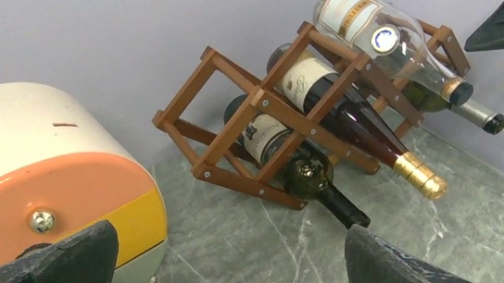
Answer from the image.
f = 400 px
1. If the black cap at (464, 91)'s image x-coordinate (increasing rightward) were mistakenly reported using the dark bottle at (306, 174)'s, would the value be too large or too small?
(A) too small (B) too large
A
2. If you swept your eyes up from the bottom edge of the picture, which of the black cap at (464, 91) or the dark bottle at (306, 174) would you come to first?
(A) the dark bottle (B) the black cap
A
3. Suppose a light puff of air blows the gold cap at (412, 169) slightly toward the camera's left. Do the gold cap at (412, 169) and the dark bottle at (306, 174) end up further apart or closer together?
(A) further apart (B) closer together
B
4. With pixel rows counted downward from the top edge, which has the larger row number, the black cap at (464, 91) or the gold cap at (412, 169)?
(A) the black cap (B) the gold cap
B
